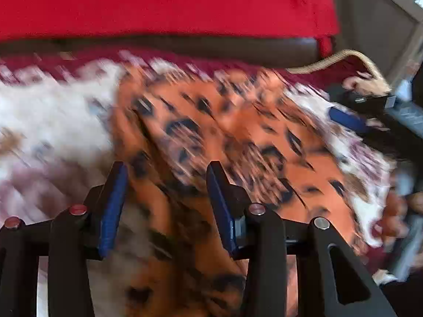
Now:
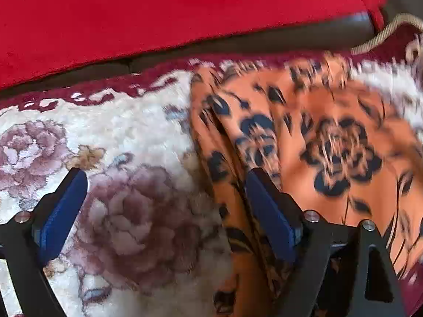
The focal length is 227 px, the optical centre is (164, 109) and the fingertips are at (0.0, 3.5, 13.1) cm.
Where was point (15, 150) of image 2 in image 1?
out of view
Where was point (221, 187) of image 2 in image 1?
[144, 187]
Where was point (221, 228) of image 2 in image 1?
[134, 231]
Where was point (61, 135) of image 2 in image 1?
out of view
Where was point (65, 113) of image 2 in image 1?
out of view
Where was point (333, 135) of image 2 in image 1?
[253, 159]
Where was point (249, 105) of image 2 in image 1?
[177, 110]
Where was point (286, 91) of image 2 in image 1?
[213, 105]
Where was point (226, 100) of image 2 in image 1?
[153, 103]
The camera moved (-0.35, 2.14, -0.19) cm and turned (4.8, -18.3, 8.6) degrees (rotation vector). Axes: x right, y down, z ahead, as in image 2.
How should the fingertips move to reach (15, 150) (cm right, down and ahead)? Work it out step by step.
In image 1: out of view, so can't triangulate
Depth by eye ≈ 26.1 cm
Right of the camera ≈ -20.5 cm
Down from the camera ≈ 5.7 cm
From the fingertips = (right, down, depth) − fingertips = (-20.5, 5.7, 26.1) − (0.0, 3.5, 13.1) = (-20.5, 2.2, 13.0) cm
Is that point where the fingertips would close? no
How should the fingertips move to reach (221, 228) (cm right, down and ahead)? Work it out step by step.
In image 1: (134, 231)
Lens distortion: significant, but it mostly cancels in the depth
Without the rotation = (134, 231) rotated by (-4.8, 18.3, -8.6) degrees = (229, 258)
Shift in y = 258 − 228 = 30 px
Pixels from centre = 258 − 109 = 149 px
Depth = (focal length × move down − pixels from centre × move ahead) / shift = (227 × 2.14 − 149 × (-0.19)) / 30 = (485.78 − (-28.31)) / 30 = 514.09 / 30 = 17.1 cm
Right of the camera ≈ 4.9 cm
Down from the camera ≈ 10.2 cm
From the fingertips = (right, down, depth) − fingertips = (4.9, 10.2, 17.1) − (0.0, 3.5, 13.1) = (4.9, 6.7, 4.0) cm
Is that point where the fingertips would close? no
